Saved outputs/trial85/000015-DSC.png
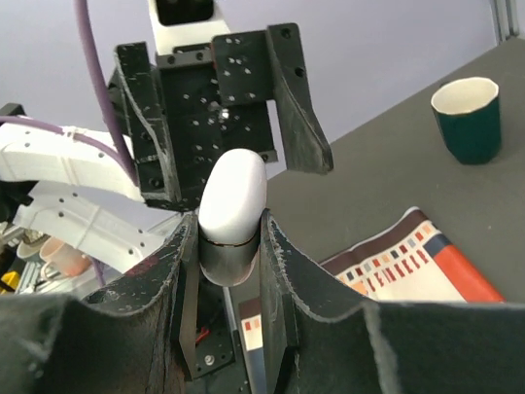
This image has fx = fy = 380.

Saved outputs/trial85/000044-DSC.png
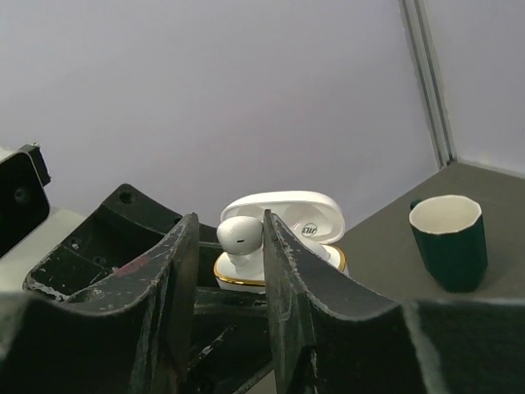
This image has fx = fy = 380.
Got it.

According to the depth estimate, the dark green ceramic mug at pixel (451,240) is 0.46 m from the camera.
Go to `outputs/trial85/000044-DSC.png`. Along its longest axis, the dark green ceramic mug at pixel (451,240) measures 0.13 m.
